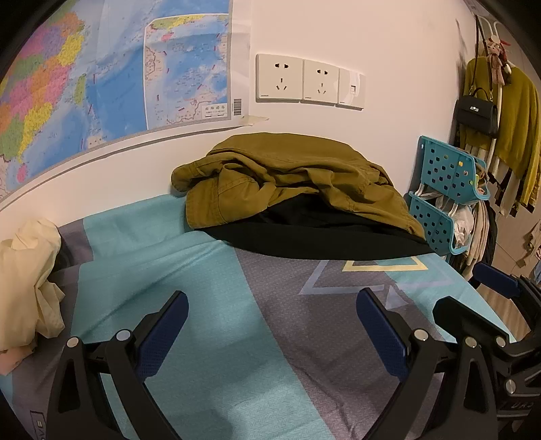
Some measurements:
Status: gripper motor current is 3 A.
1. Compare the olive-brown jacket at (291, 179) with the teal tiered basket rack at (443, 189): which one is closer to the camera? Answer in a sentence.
The olive-brown jacket is in front.
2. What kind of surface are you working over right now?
I'm over a bed covered with patterned fabric.
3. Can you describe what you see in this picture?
Black gripper parts reach over a bed where folded olive-brown and black clothing lies near a wall with a map and sockets, with baskets and hanging items off to the right.
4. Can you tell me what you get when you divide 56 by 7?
56 divided by 7 is 8.
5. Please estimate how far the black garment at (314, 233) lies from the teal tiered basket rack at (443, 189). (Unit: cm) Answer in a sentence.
My estimate is 58.3 cm.
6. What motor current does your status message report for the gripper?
3 A
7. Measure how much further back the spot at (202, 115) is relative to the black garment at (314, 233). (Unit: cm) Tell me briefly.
Approximately 5.7 cm.
